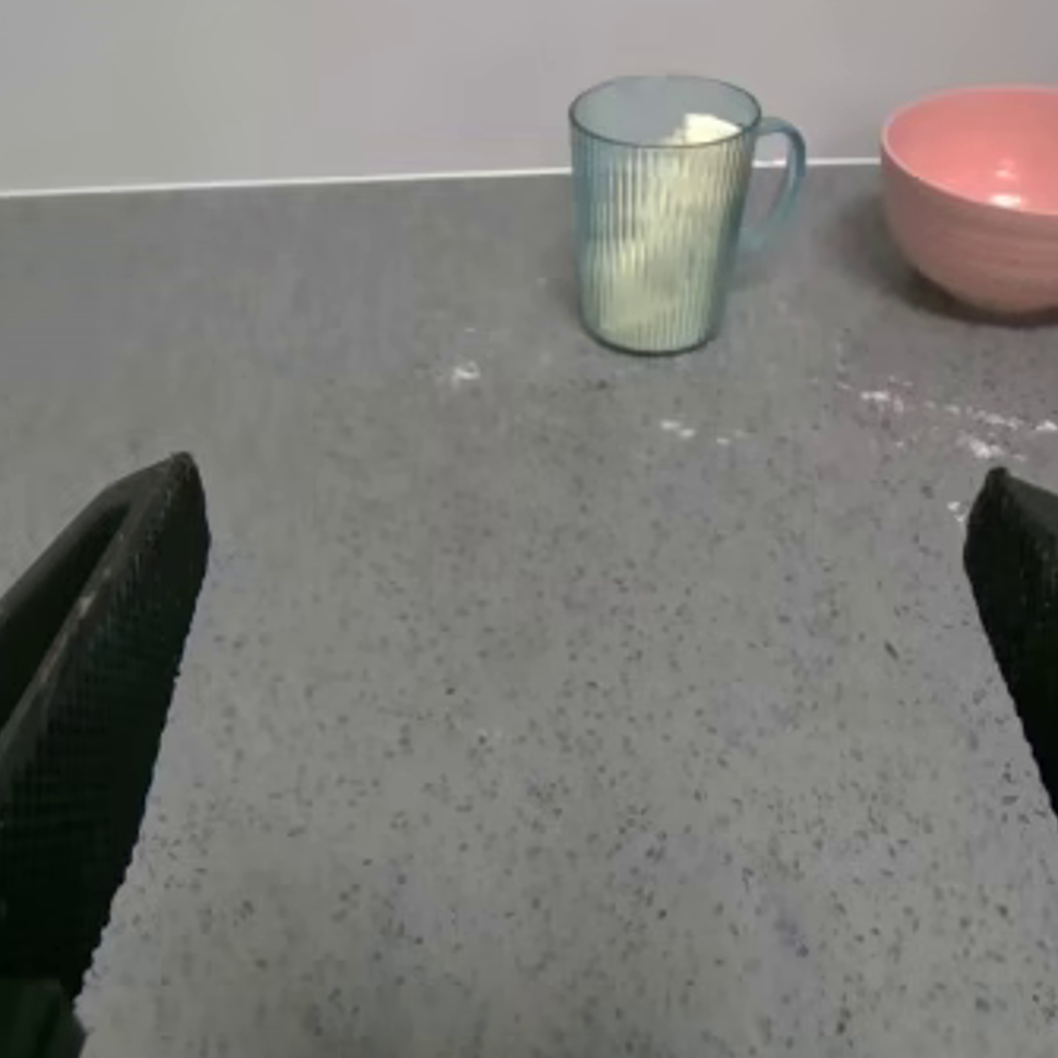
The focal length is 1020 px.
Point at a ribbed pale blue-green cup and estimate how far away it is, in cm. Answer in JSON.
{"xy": [680, 247], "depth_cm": 45.6}
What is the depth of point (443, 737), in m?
0.343
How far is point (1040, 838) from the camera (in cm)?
30.4
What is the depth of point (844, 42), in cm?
59.8
